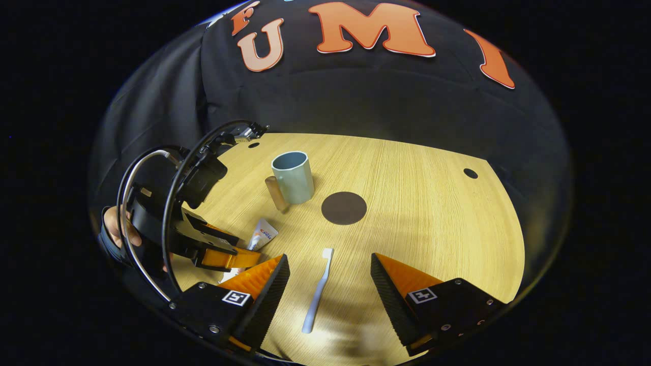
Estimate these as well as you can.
which one closer to camera, the toothpaste near (262,235) or the coaster near (344,207)?
(A) the toothpaste
(B) the coaster
=> (A)
Need to know the nearer one: the cup near (292,177) or the white toothbrush near (318,290).
(A) the white toothbrush
(B) the cup
=> (A)
When you look at this photo, can you tell me which of the two, the point at (447,135) or the point at (341,134), is positioned farther away from the camera that took it?
(A) the point at (341,134)
(B) the point at (447,135)
=> (A)
From where the camera stands, is the point at (273,301) or the point at (322,268) closer?
(A) the point at (273,301)
(B) the point at (322,268)
=> (A)
Could you work out the distance between the cup near (292,177) and the toothpaste near (262,235)?
(A) 25.2cm
(B) 17.6cm
(C) 36.1cm
(D) 12.2cm
=> (D)
What is the distance between the camera and the point at (436,181)?
(A) 18.6cm
(B) 10.5cm
(C) 32.9cm
(D) 5.9cm
=> (C)
Of the point at (324,134) and the point at (336,304), which lies nearer to the camera?
(A) the point at (324,134)
(B) the point at (336,304)
=> (B)
